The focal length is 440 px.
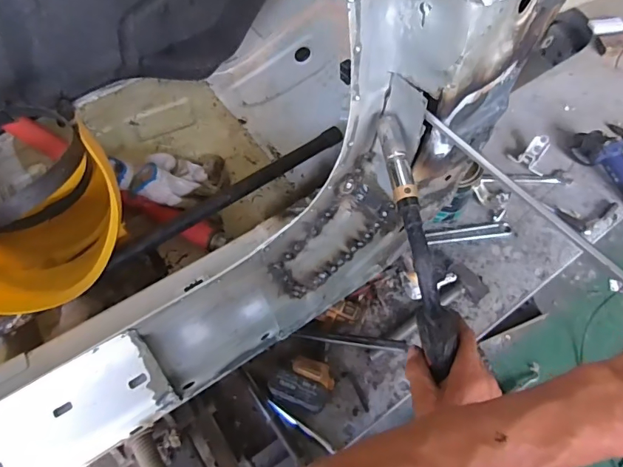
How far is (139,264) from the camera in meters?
0.71

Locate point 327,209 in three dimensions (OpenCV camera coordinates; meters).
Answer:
(0.020, -0.030, 0.562)

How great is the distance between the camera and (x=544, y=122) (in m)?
1.34

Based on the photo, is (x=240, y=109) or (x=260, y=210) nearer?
(x=260, y=210)

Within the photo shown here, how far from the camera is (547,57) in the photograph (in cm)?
175.8

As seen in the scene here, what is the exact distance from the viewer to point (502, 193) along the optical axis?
1163 mm

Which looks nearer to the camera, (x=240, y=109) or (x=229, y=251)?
(x=229, y=251)

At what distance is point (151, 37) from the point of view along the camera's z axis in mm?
880

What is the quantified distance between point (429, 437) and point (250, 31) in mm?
854

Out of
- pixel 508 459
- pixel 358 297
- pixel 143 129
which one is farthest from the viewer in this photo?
pixel 358 297

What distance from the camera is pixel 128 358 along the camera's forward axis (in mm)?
522

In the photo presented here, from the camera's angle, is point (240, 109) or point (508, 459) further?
point (240, 109)

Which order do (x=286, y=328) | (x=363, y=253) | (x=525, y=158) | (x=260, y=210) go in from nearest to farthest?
(x=363, y=253), (x=286, y=328), (x=260, y=210), (x=525, y=158)

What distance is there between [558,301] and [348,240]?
132.8 cm

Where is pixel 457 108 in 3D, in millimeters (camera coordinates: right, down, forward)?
(141, -121, 422)

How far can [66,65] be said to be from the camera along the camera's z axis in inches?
34.96

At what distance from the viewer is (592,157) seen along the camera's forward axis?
1.17m

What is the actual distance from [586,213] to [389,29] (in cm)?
102.7

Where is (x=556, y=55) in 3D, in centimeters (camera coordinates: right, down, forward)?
(99.2, -71.8, 174.1)

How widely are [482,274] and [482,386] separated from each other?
737 mm

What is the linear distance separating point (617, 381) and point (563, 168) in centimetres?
110.6

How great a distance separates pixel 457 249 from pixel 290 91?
0.57 metres

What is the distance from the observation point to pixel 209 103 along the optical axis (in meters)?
0.88
